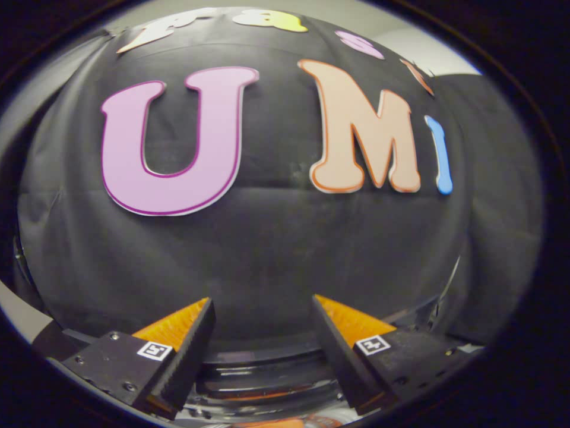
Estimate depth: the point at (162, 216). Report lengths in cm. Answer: 25.7 centimetres
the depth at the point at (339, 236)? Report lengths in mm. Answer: 365 millimetres
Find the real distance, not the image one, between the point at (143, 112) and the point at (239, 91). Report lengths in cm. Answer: 16.4 centimetres
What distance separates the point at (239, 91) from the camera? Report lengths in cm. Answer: 25.4 centimetres
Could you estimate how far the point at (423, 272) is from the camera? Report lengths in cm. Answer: 50.0 centimetres
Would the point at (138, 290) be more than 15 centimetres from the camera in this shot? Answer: Yes
